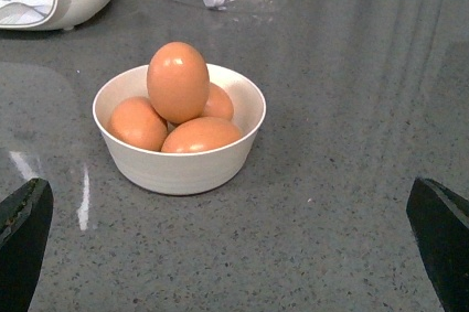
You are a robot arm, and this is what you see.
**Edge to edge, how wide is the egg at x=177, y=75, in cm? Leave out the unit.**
4.1

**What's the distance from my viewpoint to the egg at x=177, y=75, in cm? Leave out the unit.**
28.1

